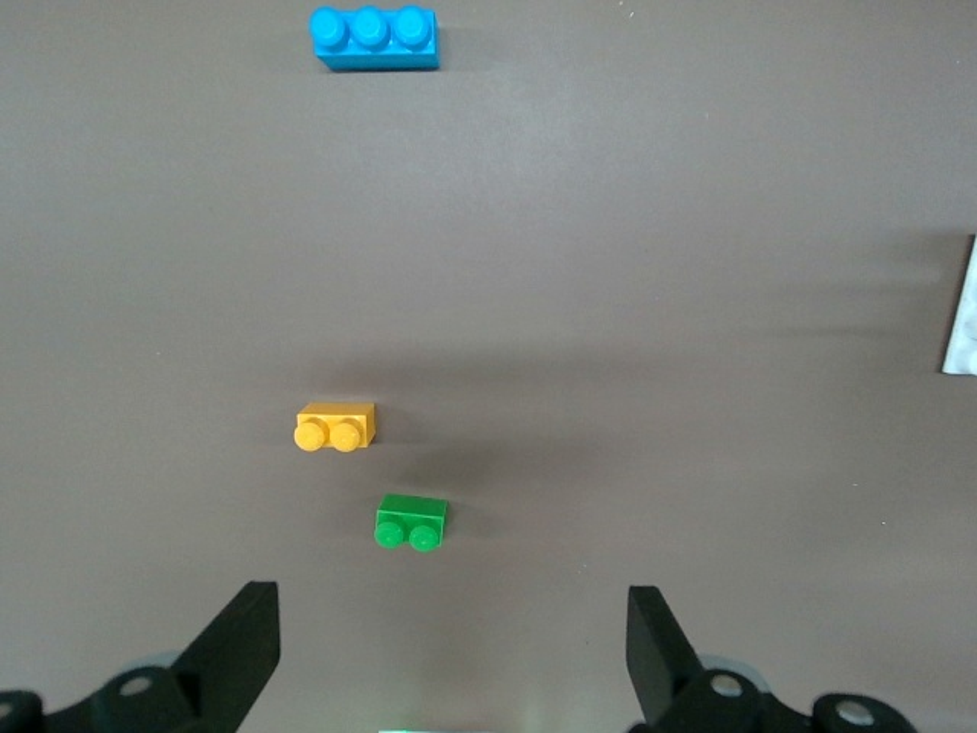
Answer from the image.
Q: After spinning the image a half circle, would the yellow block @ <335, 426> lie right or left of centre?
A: Right.
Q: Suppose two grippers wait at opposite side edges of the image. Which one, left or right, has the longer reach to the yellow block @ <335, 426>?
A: Right.
